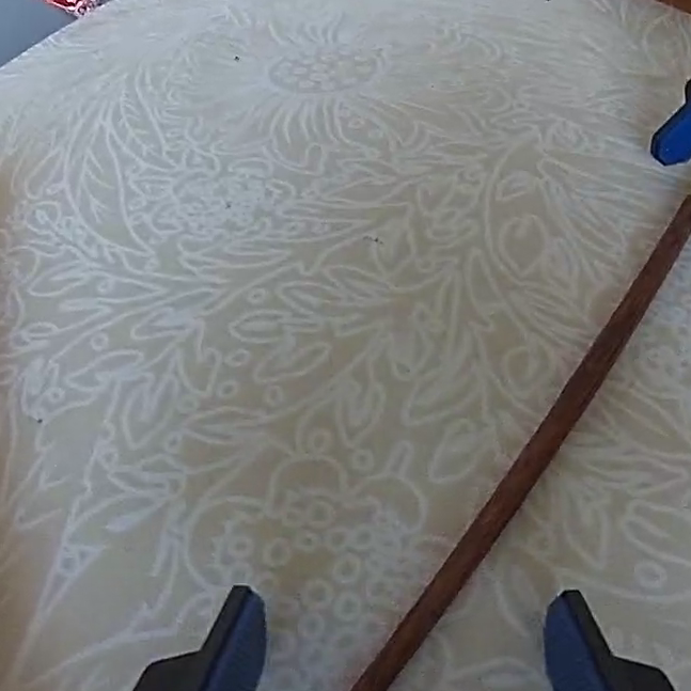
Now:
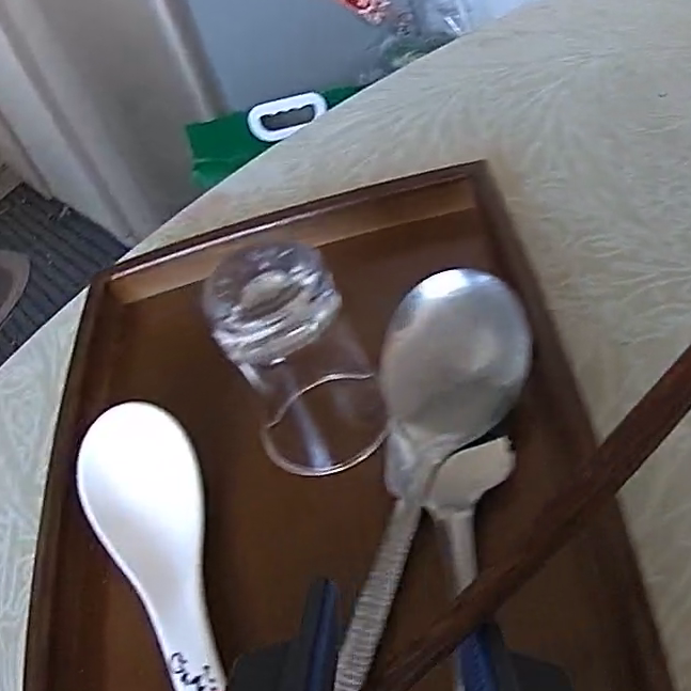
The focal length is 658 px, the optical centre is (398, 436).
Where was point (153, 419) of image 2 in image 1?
out of view
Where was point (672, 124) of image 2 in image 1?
[232, 92]
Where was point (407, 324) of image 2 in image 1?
out of view
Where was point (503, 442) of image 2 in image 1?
out of view
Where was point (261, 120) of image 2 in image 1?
out of view
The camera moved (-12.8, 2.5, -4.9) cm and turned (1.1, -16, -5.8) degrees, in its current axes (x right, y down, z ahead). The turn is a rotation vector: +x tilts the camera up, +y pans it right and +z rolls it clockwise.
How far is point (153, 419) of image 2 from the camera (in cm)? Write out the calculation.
In image 1: out of view, so can't triangulate
Depth by eye ≈ 20.3 cm
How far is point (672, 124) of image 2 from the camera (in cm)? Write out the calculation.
In image 1: (232, 92)
Lens distortion: too large to triangulate
Depth by eye ≈ 29.2 cm
